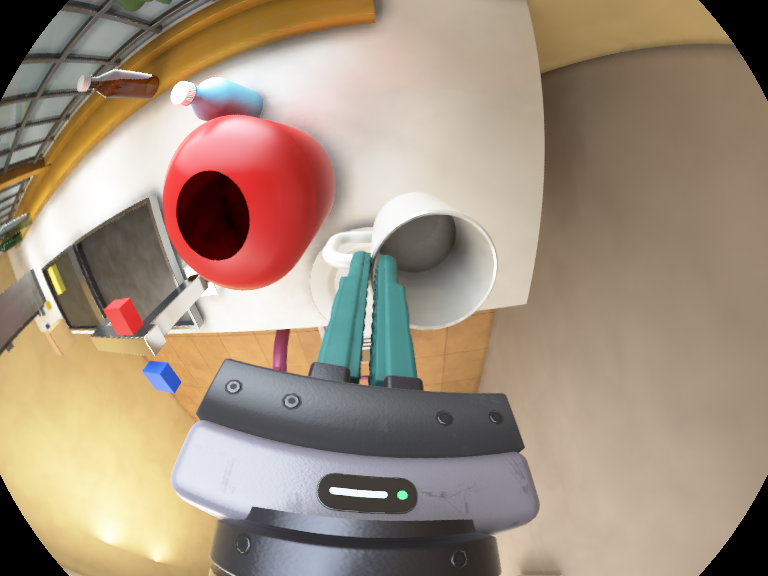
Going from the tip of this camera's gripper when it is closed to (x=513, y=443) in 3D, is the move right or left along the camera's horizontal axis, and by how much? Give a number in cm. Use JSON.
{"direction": "right", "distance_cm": 4.0}

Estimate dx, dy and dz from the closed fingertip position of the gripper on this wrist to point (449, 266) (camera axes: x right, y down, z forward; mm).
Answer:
(71, -6, 77)

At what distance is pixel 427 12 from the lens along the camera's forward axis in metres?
0.266

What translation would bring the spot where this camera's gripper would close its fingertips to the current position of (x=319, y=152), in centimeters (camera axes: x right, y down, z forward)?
(-9.1, -19.1, 17.8)

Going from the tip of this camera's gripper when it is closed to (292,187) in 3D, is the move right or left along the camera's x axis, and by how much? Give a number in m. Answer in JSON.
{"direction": "left", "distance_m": 0.092}

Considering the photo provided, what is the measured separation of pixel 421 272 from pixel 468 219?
0.119 m

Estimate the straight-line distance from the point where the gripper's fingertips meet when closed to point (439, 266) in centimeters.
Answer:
11.2

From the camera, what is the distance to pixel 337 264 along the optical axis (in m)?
0.175

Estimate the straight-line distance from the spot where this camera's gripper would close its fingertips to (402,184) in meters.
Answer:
0.326

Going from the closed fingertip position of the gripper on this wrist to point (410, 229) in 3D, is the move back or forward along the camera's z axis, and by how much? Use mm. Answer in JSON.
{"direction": "forward", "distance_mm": 76}

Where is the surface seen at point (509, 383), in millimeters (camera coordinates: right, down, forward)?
(842, 641, 1505)

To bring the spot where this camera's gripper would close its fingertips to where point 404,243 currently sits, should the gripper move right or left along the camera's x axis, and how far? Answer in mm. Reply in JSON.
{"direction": "right", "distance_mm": 27}

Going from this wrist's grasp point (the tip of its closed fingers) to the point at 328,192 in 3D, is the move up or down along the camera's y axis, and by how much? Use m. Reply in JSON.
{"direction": "up", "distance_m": 0.129}

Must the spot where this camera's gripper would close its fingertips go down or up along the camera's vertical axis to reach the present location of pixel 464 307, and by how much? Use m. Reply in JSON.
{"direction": "down", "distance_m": 0.030}

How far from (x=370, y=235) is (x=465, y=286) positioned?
0.094 m

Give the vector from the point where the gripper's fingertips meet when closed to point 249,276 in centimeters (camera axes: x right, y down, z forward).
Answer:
(-16.0, 0.1, 12.2)

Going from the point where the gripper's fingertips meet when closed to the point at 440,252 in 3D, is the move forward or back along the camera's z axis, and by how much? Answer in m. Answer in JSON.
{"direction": "forward", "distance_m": 0.088}

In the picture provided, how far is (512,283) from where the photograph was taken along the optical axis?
55.2 centimetres

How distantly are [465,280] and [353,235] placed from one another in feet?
0.341

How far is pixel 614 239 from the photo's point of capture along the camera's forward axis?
58.5 cm
